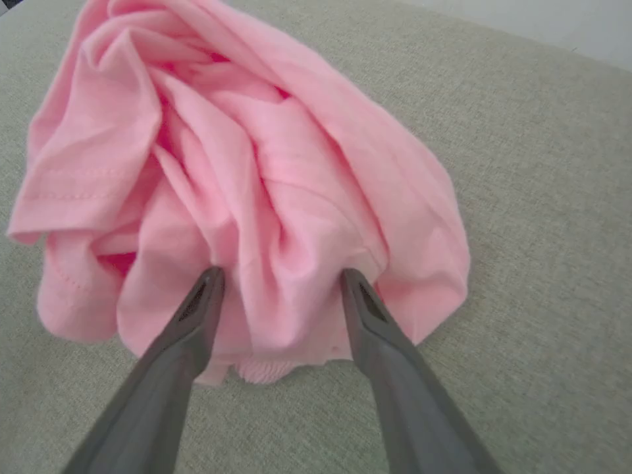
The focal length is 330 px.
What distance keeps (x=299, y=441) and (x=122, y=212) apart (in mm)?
116

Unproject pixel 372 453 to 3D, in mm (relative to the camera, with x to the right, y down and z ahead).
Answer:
(24, 88, 127)

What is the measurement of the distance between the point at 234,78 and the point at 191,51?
17 millimetres

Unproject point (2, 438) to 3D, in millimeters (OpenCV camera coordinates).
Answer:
(-171, 110, 149)

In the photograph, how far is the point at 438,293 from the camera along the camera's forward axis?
0.444ft

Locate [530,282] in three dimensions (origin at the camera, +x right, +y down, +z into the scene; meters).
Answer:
(0.097, 0.021, 0.153)

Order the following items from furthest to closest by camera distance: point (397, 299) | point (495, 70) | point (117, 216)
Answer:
point (495, 70) > point (397, 299) > point (117, 216)

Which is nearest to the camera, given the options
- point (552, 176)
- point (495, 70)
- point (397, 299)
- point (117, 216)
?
point (117, 216)

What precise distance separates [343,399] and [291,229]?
8.3 cm

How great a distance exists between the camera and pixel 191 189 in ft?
0.344

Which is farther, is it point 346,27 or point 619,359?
point 346,27

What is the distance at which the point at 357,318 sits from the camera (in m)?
0.088

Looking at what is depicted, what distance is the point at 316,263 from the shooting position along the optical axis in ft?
0.333

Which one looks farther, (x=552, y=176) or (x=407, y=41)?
(x=407, y=41)

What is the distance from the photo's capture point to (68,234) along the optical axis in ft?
0.323

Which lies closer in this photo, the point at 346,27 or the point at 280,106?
the point at 280,106

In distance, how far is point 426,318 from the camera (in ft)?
0.446

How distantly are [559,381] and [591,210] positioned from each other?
0.087m

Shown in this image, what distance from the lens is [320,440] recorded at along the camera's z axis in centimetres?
13.1

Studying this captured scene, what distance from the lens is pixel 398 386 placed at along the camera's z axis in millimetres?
70

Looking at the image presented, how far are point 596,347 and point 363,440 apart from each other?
10.4 cm

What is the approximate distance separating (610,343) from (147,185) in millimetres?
192

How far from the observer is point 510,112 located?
0.209 metres
